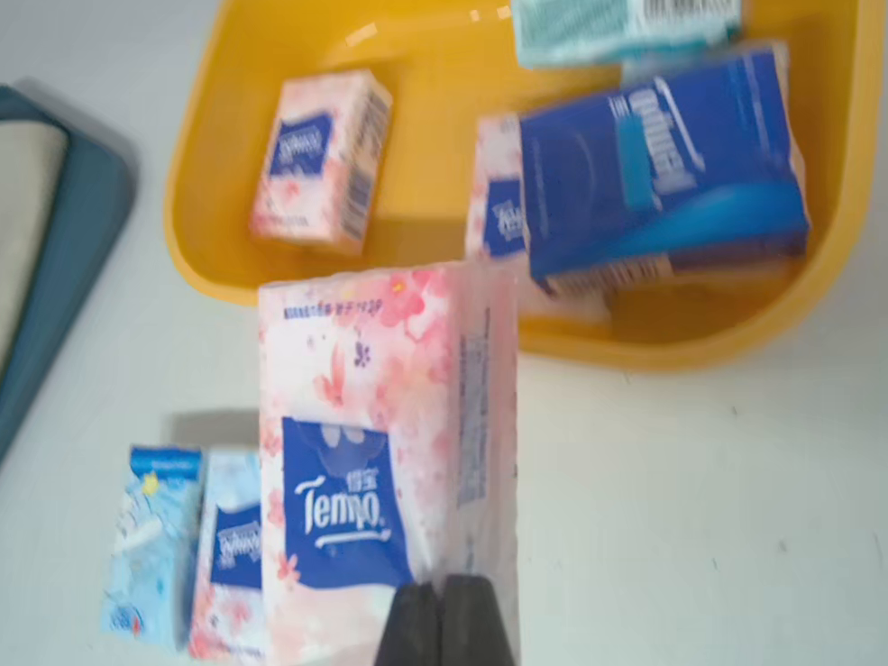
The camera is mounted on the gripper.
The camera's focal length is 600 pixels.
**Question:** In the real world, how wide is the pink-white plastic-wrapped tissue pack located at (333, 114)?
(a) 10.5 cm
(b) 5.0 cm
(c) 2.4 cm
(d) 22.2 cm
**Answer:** b

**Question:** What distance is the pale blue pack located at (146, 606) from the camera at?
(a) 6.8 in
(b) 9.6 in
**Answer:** b

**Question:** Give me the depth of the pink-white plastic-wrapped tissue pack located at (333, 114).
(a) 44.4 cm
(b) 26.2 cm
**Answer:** b

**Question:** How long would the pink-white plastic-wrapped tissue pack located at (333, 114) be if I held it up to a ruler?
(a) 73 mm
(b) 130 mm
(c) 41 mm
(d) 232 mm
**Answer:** a

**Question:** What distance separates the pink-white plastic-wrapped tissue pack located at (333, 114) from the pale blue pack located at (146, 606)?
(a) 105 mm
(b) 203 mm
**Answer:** b

